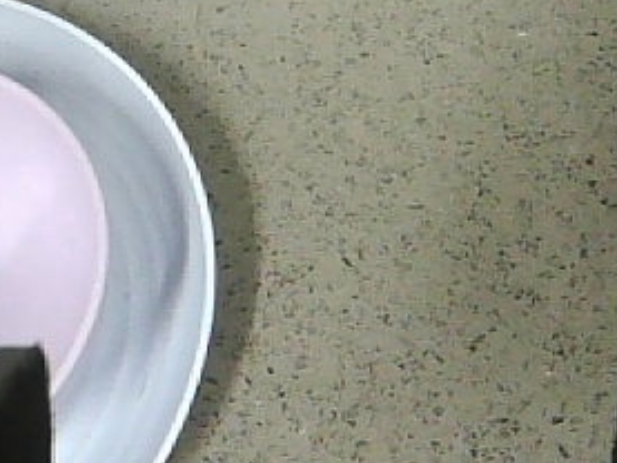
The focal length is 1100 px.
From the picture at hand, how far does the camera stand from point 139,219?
352mm

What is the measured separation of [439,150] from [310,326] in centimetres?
7.6

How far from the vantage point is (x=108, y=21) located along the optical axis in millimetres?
401

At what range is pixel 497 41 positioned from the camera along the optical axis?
38.9 cm

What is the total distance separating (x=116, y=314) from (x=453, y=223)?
0.111 meters

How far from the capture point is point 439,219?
0.362 m

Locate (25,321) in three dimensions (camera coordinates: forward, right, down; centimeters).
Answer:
(33.8, -8.5, 2.7)

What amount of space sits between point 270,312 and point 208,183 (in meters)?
0.051

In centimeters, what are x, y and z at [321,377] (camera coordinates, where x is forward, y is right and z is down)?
(34.3, 0.4, 4.5)

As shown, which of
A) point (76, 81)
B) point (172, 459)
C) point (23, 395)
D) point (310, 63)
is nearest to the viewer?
point (23, 395)

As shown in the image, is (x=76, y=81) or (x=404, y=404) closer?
(x=404, y=404)

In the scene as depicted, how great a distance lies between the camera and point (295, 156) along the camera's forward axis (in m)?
0.375

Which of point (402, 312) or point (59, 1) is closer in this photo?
point (402, 312)

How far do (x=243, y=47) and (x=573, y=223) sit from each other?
0.432 ft

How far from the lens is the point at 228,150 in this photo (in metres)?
0.377

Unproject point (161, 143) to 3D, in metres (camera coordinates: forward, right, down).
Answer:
(0.349, -0.046, -0.028)

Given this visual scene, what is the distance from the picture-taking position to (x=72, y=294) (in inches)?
13.10

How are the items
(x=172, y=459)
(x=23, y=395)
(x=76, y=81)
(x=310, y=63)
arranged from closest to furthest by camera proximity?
(x=23, y=395) → (x=172, y=459) → (x=76, y=81) → (x=310, y=63)

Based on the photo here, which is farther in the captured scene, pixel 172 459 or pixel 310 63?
pixel 310 63

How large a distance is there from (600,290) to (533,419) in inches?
1.88

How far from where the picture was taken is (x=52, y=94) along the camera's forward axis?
367mm

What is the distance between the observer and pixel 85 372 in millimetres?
338

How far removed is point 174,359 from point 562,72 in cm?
16.8
